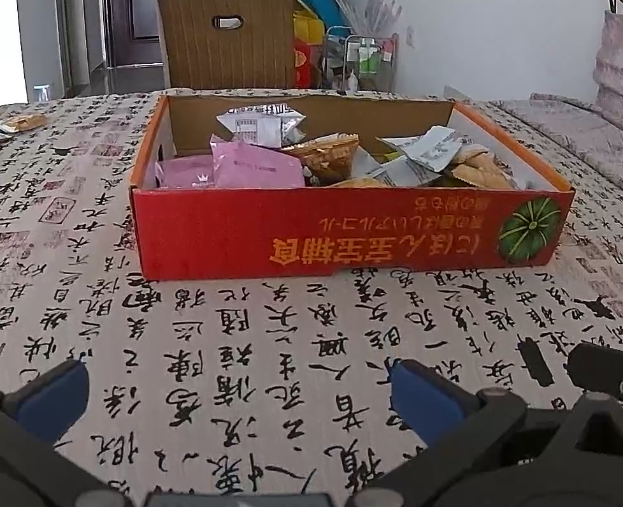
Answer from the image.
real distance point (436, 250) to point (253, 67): 1.07 meters
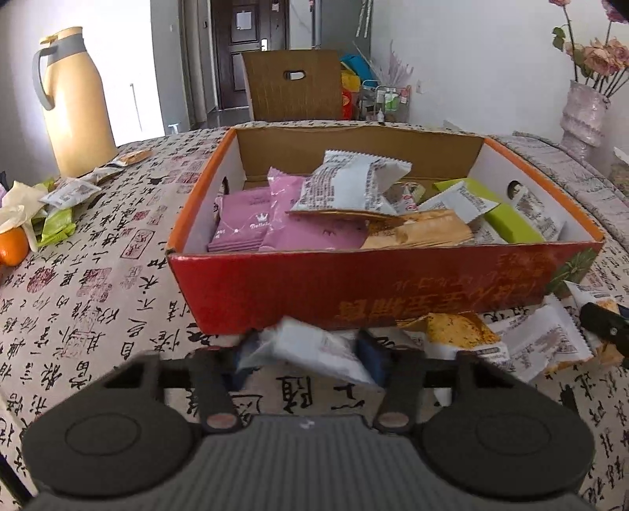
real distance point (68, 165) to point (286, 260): 0.55 meters
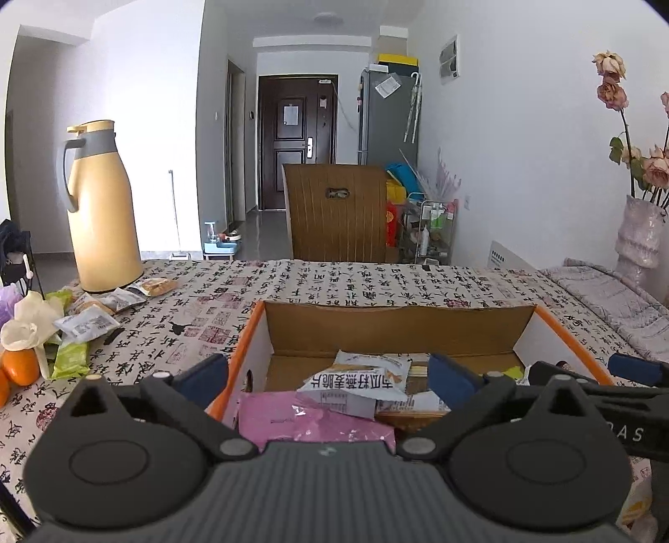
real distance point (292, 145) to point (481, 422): 4.75 meters
